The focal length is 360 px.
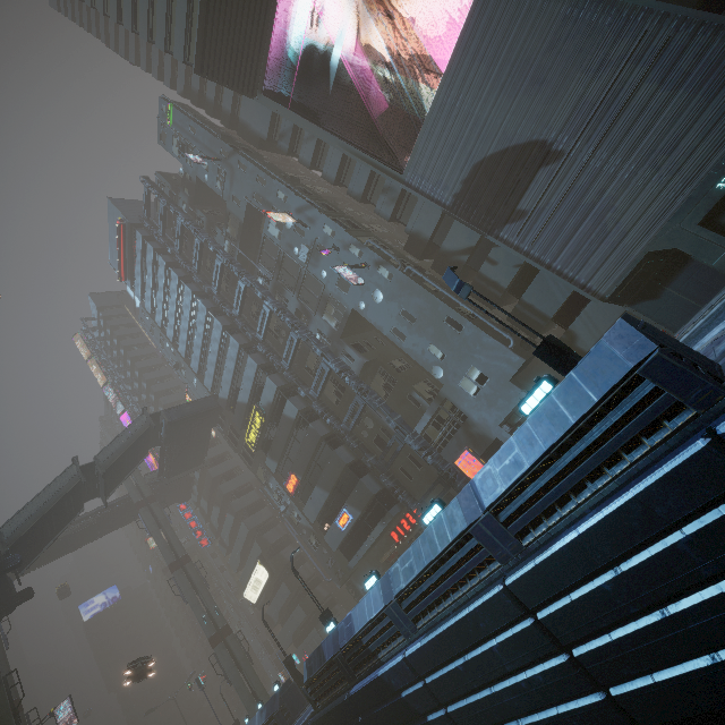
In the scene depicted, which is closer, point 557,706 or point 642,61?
point 557,706

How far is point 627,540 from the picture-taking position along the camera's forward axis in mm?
7109

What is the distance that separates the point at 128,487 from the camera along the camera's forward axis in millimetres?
45688

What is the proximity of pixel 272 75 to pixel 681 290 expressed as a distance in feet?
172

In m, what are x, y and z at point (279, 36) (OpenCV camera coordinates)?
(-10.18, -39.81, 44.31)

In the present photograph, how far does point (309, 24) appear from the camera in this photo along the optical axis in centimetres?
4119

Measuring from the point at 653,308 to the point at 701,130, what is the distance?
21.1 ft

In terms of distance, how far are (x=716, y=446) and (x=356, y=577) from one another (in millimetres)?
35490

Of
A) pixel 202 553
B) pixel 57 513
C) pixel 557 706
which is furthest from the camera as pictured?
pixel 202 553

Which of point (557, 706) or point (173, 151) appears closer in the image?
point (557, 706)

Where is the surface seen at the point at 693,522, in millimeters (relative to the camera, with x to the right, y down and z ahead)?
(5859, 2834, 6410)

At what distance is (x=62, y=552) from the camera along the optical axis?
42.7 metres

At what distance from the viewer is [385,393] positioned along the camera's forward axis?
29.3 m

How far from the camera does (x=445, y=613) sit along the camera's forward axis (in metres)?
11.4

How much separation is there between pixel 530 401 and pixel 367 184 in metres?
21.6

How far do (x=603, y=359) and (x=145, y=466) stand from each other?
90.6 metres

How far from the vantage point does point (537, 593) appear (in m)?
8.64

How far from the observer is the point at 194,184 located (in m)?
37.6

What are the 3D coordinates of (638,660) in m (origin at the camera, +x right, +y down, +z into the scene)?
(5.70, 6.17, 7.50)

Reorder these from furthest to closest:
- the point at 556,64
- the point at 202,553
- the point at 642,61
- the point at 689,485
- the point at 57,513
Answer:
the point at 202,553
the point at 57,513
the point at 556,64
the point at 642,61
the point at 689,485

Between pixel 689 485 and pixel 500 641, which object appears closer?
pixel 689 485

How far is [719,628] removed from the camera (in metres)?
6.46

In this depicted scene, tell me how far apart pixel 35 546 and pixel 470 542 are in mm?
33930
